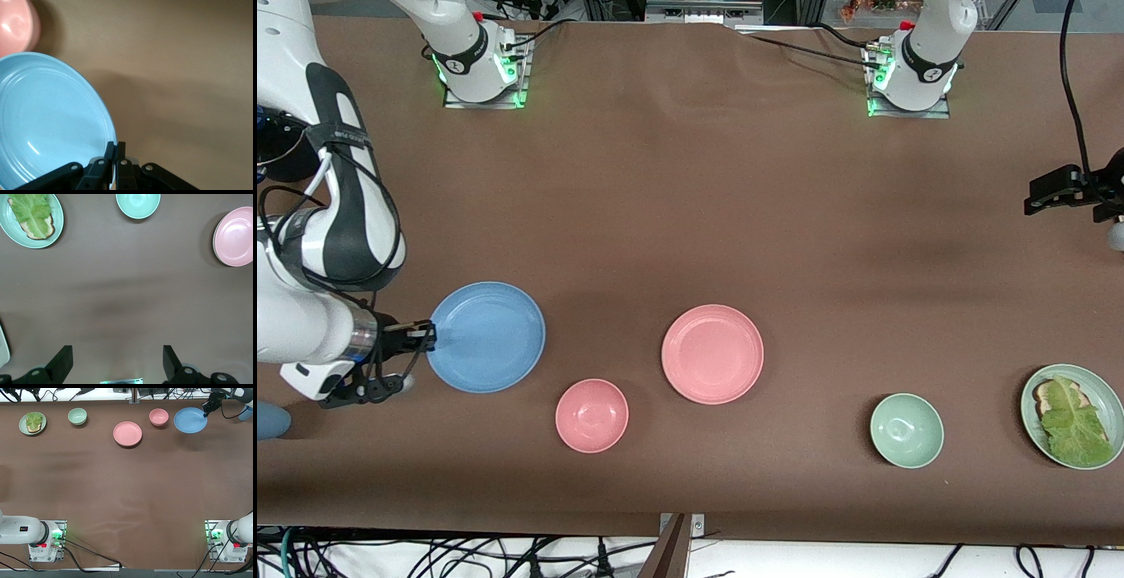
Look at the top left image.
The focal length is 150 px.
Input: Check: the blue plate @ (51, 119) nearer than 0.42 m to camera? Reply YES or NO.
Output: YES
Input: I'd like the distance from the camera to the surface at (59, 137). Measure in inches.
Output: About 7.4 in
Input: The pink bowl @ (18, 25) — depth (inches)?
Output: About 11.8 in
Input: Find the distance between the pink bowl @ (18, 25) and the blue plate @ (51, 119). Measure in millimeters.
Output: About 237 mm
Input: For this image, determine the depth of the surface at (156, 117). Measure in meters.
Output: About 0.320 m
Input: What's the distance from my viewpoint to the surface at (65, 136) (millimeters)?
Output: About 185 mm
